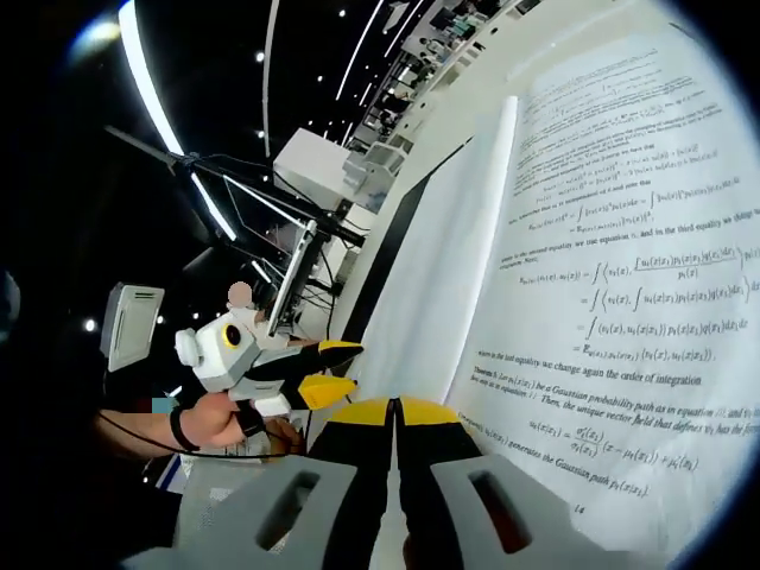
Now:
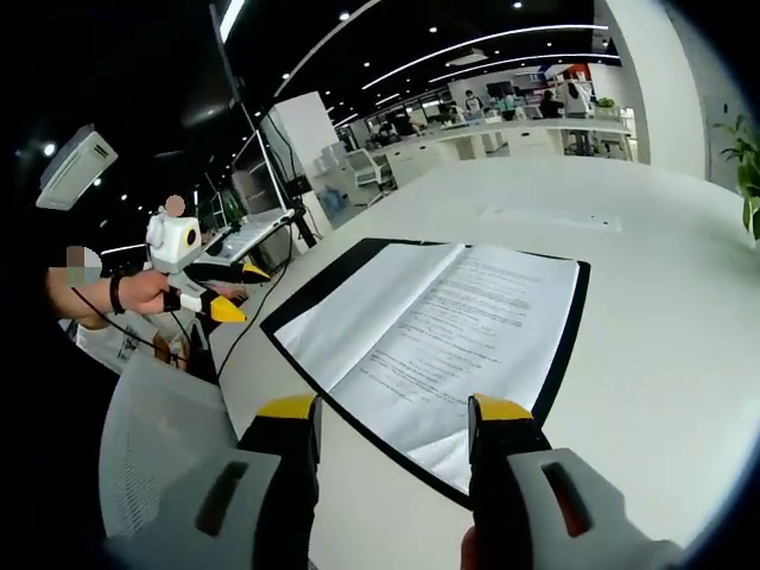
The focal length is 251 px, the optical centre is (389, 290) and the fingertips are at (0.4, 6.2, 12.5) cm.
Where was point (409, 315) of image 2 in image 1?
[512, 229]
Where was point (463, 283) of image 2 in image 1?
[563, 118]
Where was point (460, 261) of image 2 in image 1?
[529, 107]
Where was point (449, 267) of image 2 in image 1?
[520, 124]
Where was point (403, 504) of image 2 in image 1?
out of view
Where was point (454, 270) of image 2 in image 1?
[530, 119]
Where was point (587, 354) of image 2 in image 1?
out of view
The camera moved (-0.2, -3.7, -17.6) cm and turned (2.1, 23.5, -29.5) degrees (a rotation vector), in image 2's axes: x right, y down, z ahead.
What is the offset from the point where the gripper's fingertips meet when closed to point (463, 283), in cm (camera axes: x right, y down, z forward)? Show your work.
In image 1: (563, 118)
Lens distortion: too large to triangulate
Depth by eye ≈ 31.4 cm
Right of the camera ≈ 9.5 cm
Down from the camera ≈ -0.9 cm
From the fingertips = (right, down, depth) − fingertips = (9.5, -0.9, 31.4) − (0.4, 6.2, 12.5) = (9.1, -7.1, 18.9) cm
Would the fingertips close on that exact spot? no
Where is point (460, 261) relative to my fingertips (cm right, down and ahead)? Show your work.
In image 1: (529, 107)
Lens distortion: too large to triangulate
Depth by eye ≈ 35.5 cm
Right of the camera ≈ 10.3 cm
Down from the camera ≈ -4.1 cm
From the fingertips = (right, down, depth) − fingertips = (10.3, -4.1, 35.5) − (0.4, 6.2, 12.5) = (9.9, -10.3, 23.0) cm
Would the fingertips close on that exact spot? no
